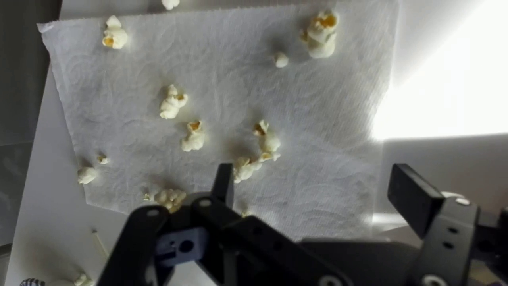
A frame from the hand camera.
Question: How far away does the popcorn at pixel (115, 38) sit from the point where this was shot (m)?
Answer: 0.21m

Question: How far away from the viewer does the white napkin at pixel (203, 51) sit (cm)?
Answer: 20cm

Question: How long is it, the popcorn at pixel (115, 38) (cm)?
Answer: 2cm

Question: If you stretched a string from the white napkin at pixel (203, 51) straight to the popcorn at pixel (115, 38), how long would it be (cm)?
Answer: 7cm

